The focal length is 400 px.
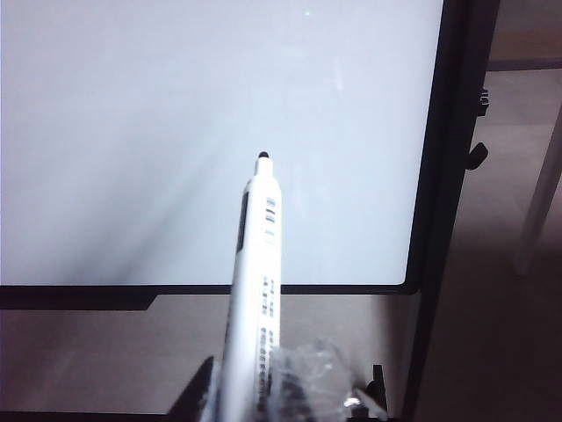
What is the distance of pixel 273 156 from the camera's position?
1.286ft

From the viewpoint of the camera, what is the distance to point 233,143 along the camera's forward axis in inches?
15.24

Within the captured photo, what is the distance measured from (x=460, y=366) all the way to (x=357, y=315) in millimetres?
344

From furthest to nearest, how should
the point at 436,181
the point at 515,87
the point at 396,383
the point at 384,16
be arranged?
the point at 515,87
the point at 396,383
the point at 436,181
the point at 384,16

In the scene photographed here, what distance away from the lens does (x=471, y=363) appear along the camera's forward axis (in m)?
1.143

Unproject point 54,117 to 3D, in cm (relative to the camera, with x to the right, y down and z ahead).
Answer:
(-22.2, -8.8, 38.4)

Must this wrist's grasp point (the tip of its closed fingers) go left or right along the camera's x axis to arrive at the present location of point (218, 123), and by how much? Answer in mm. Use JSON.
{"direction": "left", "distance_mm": 55}

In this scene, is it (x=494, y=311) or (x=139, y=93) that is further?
(x=494, y=311)

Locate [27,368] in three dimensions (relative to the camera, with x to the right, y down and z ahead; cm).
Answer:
(-82.6, 50.8, 127.7)

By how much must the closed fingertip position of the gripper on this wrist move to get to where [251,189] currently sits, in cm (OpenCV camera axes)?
(-0.3, -4.4, 4.4)

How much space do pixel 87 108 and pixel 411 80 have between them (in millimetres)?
295

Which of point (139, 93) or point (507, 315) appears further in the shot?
point (507, 315)

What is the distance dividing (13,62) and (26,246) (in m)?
0.236

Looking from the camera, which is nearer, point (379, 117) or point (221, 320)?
point (379, 117)

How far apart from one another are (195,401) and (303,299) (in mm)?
1380

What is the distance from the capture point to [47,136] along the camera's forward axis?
0.398 meters

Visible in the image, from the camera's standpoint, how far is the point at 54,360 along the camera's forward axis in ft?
4.254

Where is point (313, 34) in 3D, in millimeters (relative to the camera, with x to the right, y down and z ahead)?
(22, -141, 323)

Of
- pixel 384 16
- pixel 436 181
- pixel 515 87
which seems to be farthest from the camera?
pixel 515 87

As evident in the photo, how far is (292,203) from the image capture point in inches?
16.69

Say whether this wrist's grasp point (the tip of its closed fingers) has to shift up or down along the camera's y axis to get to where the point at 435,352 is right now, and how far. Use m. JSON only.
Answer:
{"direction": "down", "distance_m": 0.381}

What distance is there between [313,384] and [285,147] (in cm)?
31.7

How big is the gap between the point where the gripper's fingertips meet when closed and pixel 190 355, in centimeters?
128.7

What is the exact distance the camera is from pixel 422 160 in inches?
14.99

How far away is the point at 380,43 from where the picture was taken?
1.061 feet

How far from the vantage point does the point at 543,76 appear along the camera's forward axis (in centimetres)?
267.8

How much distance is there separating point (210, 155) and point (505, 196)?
5.349ft
